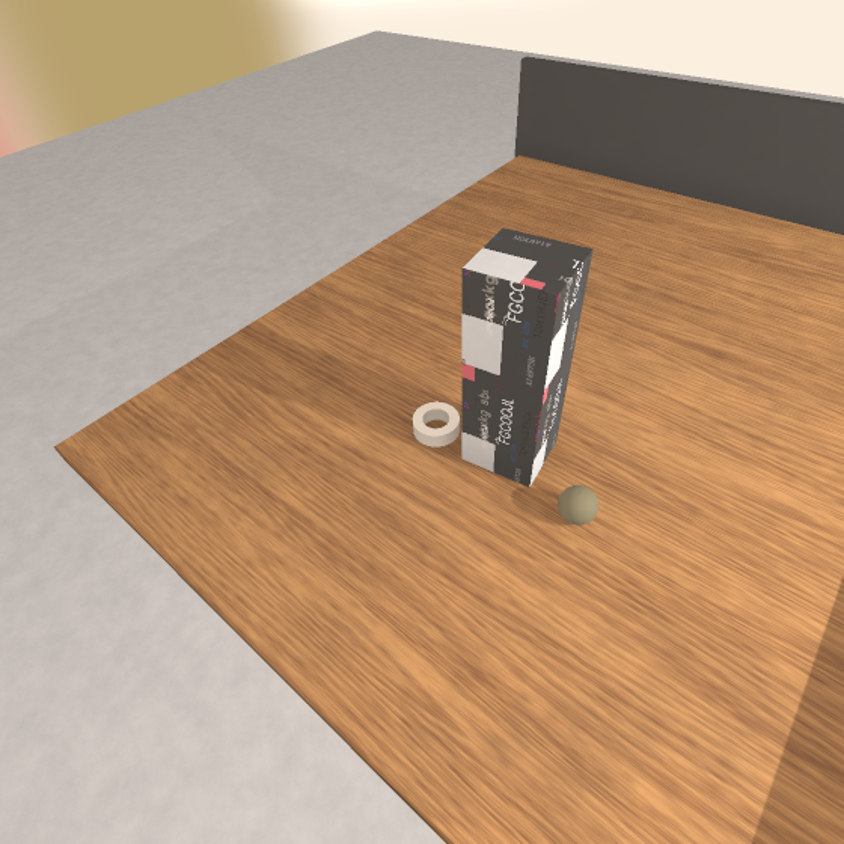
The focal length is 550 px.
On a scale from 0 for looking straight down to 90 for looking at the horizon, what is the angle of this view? Roughly 43°
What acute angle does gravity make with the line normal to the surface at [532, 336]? Roughly 90°
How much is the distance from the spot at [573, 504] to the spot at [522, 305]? Roughly 21.1 cm
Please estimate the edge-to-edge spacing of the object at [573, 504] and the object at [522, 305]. Roughly 3.6 cm
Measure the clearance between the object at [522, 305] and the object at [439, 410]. Roughly 2.1 cm
